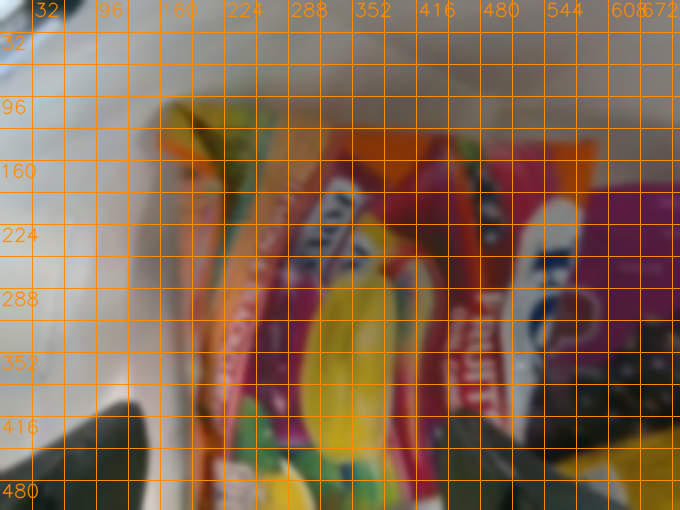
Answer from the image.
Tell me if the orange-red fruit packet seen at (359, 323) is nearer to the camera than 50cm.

yep

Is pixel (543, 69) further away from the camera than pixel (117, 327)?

yep

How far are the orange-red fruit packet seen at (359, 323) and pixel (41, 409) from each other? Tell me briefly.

Looks like 8.5cm.

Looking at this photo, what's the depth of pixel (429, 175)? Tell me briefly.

About 22.1cm.

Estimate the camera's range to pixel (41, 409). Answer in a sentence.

The camera is 17.3cm from pixel (41, 409).

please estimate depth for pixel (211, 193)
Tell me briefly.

About 18.6cm.

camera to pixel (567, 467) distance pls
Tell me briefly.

Roughly 26.8cm from the viewpoint.

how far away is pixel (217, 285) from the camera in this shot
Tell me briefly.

Close to 19.1cm.

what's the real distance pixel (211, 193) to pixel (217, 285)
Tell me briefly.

Around 2.2cm, point to point.

